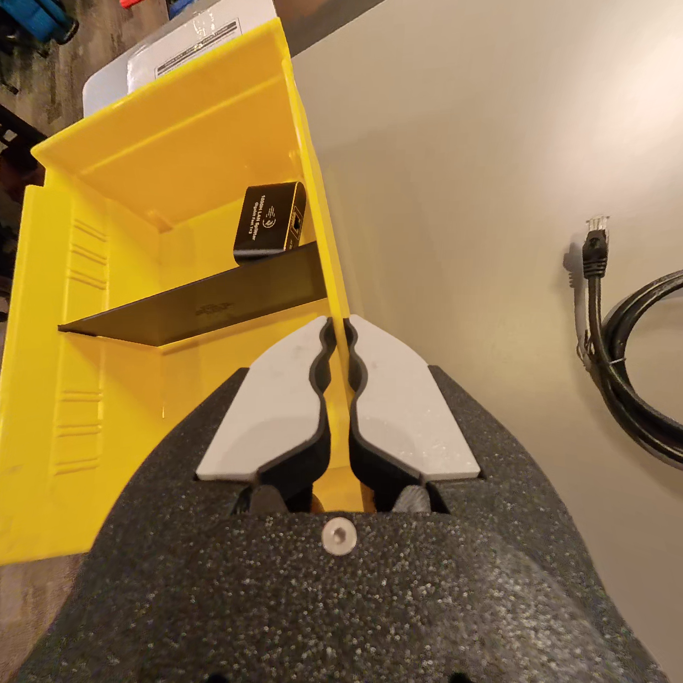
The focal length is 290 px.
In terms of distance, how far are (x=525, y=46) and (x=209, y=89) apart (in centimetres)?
25.7

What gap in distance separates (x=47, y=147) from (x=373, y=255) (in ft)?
0.847

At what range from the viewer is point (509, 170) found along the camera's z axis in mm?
220

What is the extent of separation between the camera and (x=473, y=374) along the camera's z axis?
198 mm

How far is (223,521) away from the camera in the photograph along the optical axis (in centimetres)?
5.2

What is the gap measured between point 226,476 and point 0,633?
2410mm

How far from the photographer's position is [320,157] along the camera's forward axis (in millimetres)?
274

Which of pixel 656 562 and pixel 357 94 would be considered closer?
pixel 656 562

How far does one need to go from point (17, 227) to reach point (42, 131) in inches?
45.28

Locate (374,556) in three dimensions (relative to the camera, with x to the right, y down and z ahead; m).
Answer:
(0.005, 0.035, 0.047)

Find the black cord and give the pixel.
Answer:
(606, 351)

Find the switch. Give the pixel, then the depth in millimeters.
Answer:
(268, 221), 235 millimeters

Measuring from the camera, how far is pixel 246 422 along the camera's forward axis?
75mm

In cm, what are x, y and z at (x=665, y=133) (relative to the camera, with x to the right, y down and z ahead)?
(22.0, -14.2, 19.5)

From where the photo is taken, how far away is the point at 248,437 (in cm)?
7.1

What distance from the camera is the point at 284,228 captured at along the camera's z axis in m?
0.229

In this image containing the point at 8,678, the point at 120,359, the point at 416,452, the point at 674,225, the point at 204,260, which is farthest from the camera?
the point at 8,678

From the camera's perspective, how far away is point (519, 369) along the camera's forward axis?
19.1 cm

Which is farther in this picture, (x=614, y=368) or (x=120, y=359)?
(x=120, y=359)

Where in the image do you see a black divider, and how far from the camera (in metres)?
(207, 308), 0.212 metres
